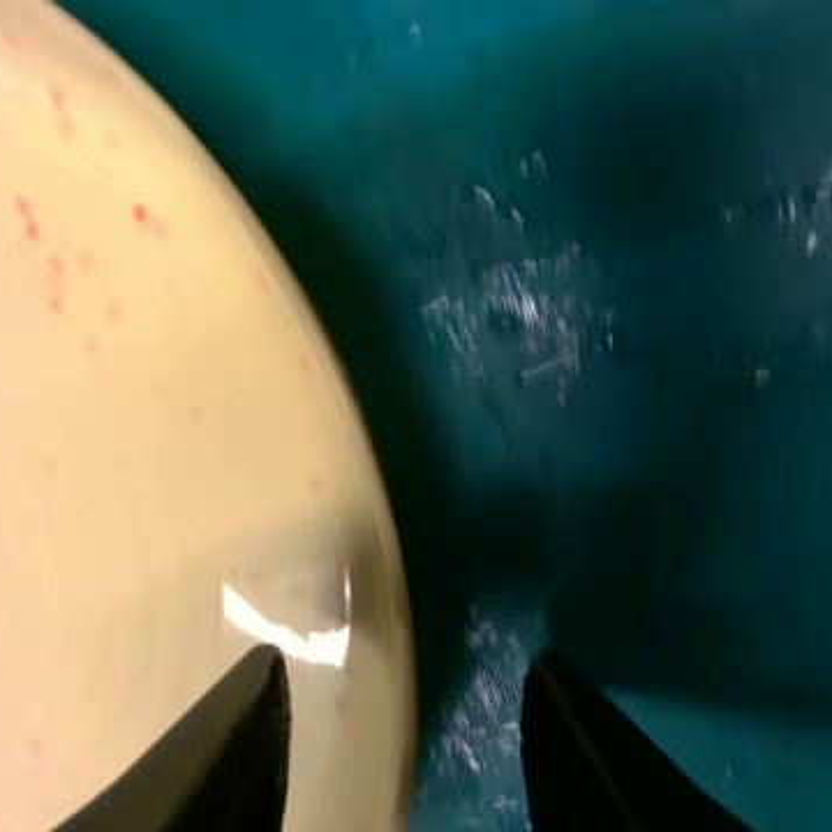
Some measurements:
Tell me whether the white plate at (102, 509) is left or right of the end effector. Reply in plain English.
For alignment with the white plate at (102, 509), the direction of travel is left.
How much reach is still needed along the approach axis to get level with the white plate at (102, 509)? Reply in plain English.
Measured along the approach axis, the fingertips are short of the white plate at (102, 509) by 2.3 cm.
